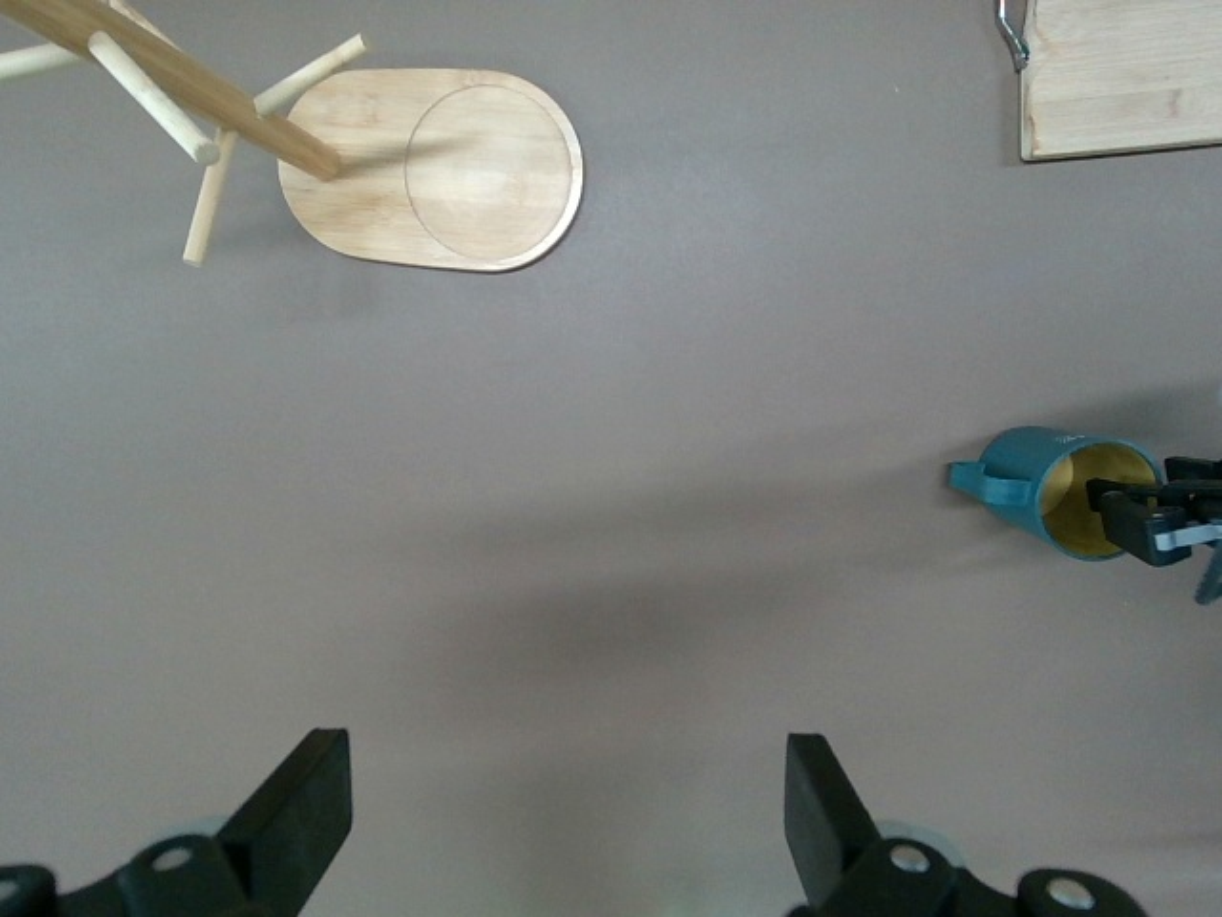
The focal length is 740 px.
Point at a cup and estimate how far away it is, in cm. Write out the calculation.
Pixel: (1033, 472)
Edges: (1026, 527), (1077, 433)
Apparent size = √((1077 − 1026)² + (527 − 433)²) = 107 px
Actual size ≈ 7.0 cm
Distance = focal length × actual size ÷ apparent size = 740 × 7.0 ÷ 107 = 48.4 cm
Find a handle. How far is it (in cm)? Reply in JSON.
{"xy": [995, 491], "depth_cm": 48.7}
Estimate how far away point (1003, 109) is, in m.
0.520
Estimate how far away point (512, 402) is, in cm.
56.4
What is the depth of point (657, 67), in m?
0.520
